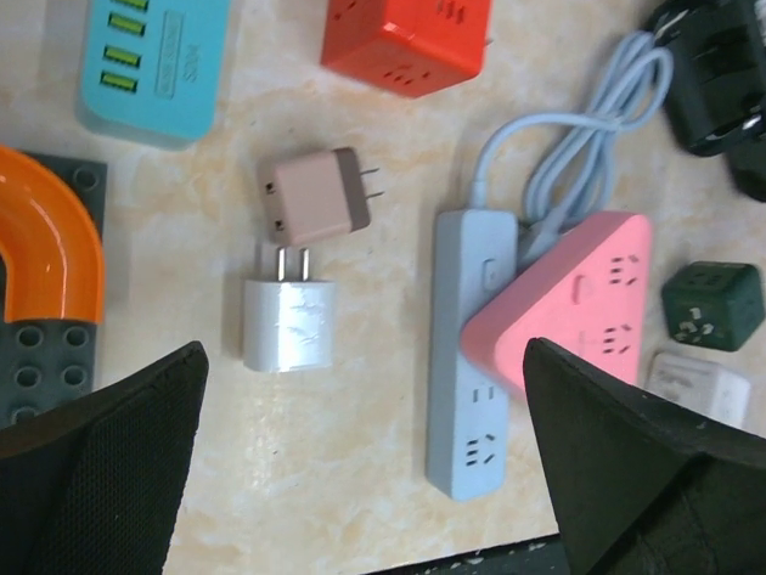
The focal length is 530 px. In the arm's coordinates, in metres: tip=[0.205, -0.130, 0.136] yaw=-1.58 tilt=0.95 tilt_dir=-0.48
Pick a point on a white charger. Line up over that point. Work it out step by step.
White charger: at (289, 304)
Going straight down, the gripper lands at: (230, 309)
Error right in the picture: about 0.020 m
Error up in the picture: about 0.004 m
Picture right, in the arm's axes = (cos(yaw), sin(yaw)) = (cos(-1.58), sin(-1.58)) = (-0.009, -1.000)
Picture up, in the arm's axes = (-sin(yaw), cos(yaw)) = (1.000, -0.009)
Move = error right * picture right + error up * picture up = 0.020 * (-0.009, -1.000) + 0.004 * (1.000, -0.009) = (0.004, -0.020) m
Target = tip + move = (0.205, -0.130) + (0.004, -0.020) = (0.209, -0.150) m
Distance to move = sqrt(0.004^2 + (-0.020)^2) = 0.02040 m
Lined up already (within 0.02 m)? 0.02040 >= 0.02, so no
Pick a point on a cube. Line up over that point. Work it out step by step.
Cube: at (713, 296)
Going straight down, the gripper lands at: (230, 309)
Error right in the picture: about 0.378 m
Error up in the picture: about -0.005 m (as if seen from straight overhead; perspective puts the point's pixel above the landing spot)
Picture right, in the arm's axes = (cos(yaw), sin(yaw)) = (cos(-1.58), sin(-1.58)) = (-0.009, -1.000)
Picture up, in the arm's axes = (-sin(yaw), cos(yaw)) = (1.000, -0.009)
Move = error right * picture right + error up * picture up = 0.378 * (-0.009, -1.000) + (-0.005) * (1.000, -0.009) = (-0.008, -0.378) m
Target = tip + move = (0.205, -0.130) + (-0.008, -0.378) = (0.197, -0.508) m
Distance to move = sqrt((-0.008)^2 + (-0.378)^2) = 0.378 m
Lined up already (within 0.02 m)? 0.378 >= 0.02, so no
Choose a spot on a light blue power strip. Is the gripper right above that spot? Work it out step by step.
Light blue power strip: at (157, 30)
Going straight down, the gripper lands at: (230, 309)
Error right in the picture: about -0.038 m
Error up in the picture: about 0.114 m
Picture right, in the arm's axes = (cos(yaw), sin(yaw)) = (cos(-1.58), sin(-1.58)) = (-0.009, -1.000)
Picture up, in the arm's axes = (-sin(yaw), cos(yaw)) = (1.000, -0.009)
Move = error right * picture right + error up * picture up = -0.038 * (-0.009, -1.000) + 0.114 * (1.000, -0.009) = (0.114, 0.037) m
Target = tip + move = (0.205, -0.130) + (0.114, 0.037) = (0.319, -0.093) m
Distance to move = sqrt(0.114^2 + 0.037^2) = 0.120 m
Lined up (within 0.02 m)? 0.120 >= 0.02, so no
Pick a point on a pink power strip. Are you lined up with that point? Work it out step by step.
Pink power strip: at (573, 302)
Going straight down, the gripper lands at: (230, 309)
Error right in the picture: about 0.174 m
Error up in the picture: about 0.002 m
Picture right, in the arm's axes = (cos(yaw), sin(yaw)) = (cos(-1.58), sin(-1.58)) = (-0.009, -1.000)
Picture up, in the arm's axes = (-sin(yaw), cos(yaw)) = (1.000, -0.009)
Move = error right * picture right + error up * picture up = 0.174 * (-0.009, -1.000) + 0.002 * (1.000, -0.009) = (0.000, -0.174) m
Target = tip + move = (0.205, -0.130) + (0.000, -0.174) = (0.205, -0.304) m
Distance to move = sqrt(0.000^2 + (-0.174)^2) = 0.174 m
Lined up (within 0.02 m)? 0.174 >= 0.02, so no
